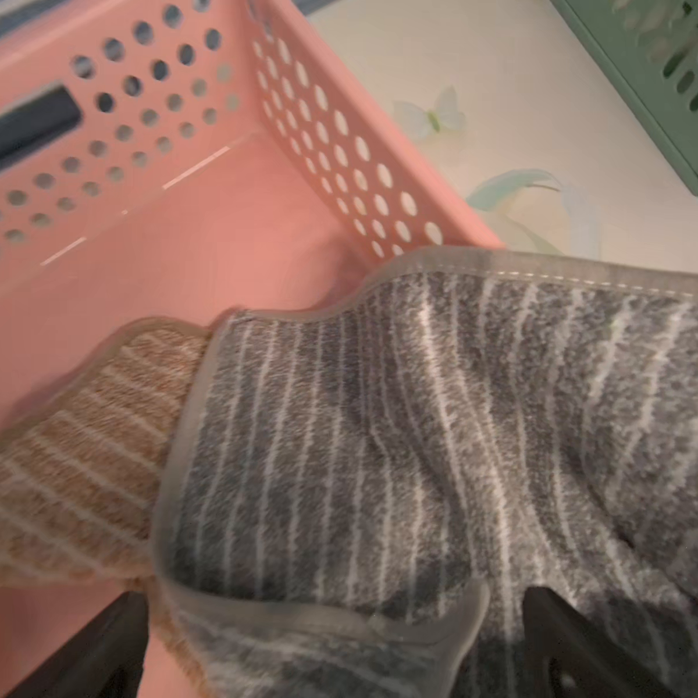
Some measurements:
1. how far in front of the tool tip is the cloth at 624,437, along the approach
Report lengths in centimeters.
2.2 cm
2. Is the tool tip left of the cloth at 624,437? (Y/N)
Y
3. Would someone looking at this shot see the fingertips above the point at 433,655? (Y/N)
Y
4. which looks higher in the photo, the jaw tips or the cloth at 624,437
the cloth at 624,437
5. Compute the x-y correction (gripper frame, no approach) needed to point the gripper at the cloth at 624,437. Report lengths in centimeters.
7.6 cm to the right; 2.5 cm up
